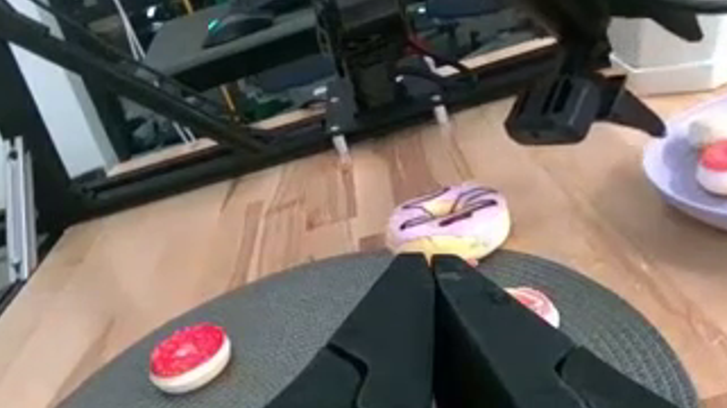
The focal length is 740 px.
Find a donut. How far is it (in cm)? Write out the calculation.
Pixel: (451, 223)
Edges: (388, 222), (510, 222)
Size in pixels = 510 - 388 = 122 px
Actual size ≈ 8.0 cm
Depth = focal length × actual size / size in pixels = 740 × 8.0 / 122 = 48.5 cm
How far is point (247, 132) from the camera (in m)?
0.790
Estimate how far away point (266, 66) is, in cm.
115.1
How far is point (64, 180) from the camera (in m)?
0.774
